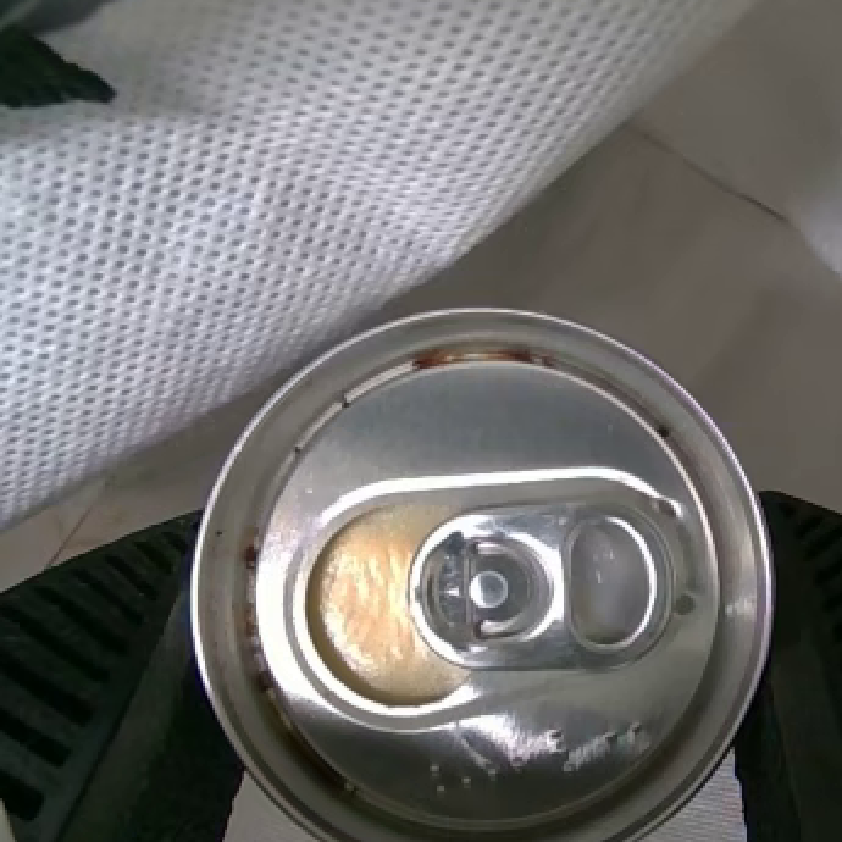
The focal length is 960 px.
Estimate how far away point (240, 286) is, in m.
0.09
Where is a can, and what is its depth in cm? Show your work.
Pixel: (491, 708)
Edges: (191, 596), (772, 596)
Size in pixels = 772 - 191 = 581 px
True size ≈ 5.5 cm
Distance from the camera = focal length · true size / size in pixels = 960 · 5.5 / 581 = 9.1 cm
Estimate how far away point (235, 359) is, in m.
0.09
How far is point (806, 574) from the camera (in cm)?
9.7
